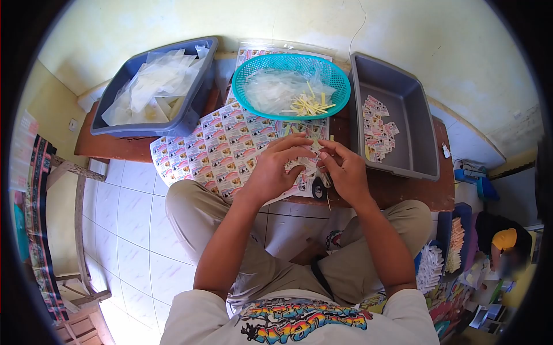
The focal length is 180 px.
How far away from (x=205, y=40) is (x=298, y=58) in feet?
1.049

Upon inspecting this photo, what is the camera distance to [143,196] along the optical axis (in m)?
0.731

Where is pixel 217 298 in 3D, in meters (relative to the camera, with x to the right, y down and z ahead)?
(-0.116, 0.223, 0.260)

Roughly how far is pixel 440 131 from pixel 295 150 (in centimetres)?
75.6

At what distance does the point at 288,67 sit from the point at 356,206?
453 mm

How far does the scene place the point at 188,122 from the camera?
478mm

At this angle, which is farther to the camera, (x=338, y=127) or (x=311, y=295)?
(x=338, y=127)

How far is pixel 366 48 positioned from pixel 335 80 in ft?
0.648

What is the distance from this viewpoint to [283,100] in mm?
441

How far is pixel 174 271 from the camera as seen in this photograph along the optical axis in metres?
0.670

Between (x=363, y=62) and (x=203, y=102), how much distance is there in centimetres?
55.1

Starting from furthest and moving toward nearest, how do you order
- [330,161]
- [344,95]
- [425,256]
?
[425,256] > [344,95] > [330,161]

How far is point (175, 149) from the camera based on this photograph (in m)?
0.475

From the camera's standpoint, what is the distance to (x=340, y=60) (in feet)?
1.631

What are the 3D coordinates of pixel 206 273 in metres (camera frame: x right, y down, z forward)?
(-0.143, 0.187, 0.292)

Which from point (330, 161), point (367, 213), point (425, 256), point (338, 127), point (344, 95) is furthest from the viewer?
point (425, 256)

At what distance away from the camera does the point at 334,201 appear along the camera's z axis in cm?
48.4

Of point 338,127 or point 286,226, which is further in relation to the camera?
point 286,226

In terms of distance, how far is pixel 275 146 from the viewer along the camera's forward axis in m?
0.328

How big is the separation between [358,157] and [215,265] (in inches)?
13.69

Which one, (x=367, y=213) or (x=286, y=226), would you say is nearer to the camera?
(x=367, y=213)

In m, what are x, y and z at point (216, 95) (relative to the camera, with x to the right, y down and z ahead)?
(-0.213, -0.285, 0.523)

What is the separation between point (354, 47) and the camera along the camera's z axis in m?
0.431
